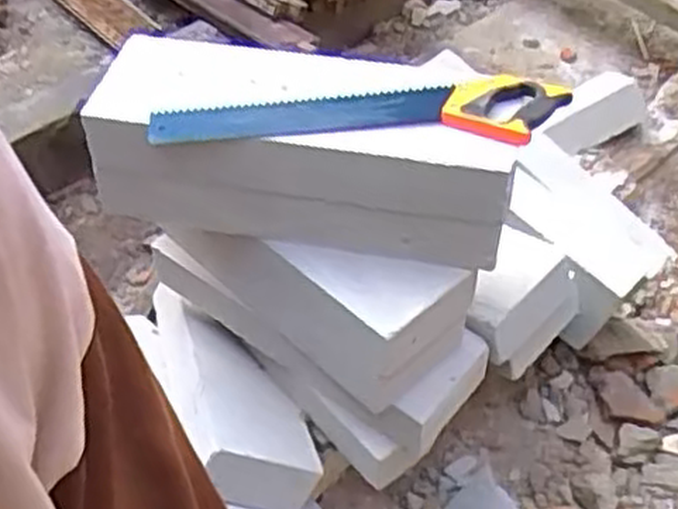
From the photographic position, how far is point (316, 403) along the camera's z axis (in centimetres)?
160.4

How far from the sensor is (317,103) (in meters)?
1.34

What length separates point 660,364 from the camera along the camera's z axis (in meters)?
2.07

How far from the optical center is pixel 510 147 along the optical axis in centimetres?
126.8

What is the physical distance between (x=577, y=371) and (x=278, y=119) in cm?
107.8

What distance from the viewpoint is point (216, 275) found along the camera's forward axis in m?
1.59

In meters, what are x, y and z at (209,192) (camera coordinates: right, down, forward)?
(-0.197, -0.094, 1.353)

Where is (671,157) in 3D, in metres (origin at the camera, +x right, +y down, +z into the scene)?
(0.888, -0.260, 2.411)

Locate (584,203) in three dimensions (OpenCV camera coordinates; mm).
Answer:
(522, -108, 1919)

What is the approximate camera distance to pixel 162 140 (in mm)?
1274

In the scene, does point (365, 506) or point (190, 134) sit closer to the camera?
point (190, 134)

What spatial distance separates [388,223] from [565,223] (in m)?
0.63

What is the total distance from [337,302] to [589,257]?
2.068ft

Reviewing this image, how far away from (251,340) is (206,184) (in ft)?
1.39

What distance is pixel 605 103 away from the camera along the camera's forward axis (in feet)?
7.99

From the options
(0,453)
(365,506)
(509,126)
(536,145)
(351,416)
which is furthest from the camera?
(536,145)

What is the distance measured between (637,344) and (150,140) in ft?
4.35

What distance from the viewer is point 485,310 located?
60.21 inches

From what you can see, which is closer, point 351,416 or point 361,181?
point 361,181

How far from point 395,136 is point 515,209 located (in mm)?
582

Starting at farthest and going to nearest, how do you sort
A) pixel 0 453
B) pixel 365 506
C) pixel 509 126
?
pixel 365 506, pixel 509 126, pixel 0 453

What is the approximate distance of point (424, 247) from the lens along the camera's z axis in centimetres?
133.8
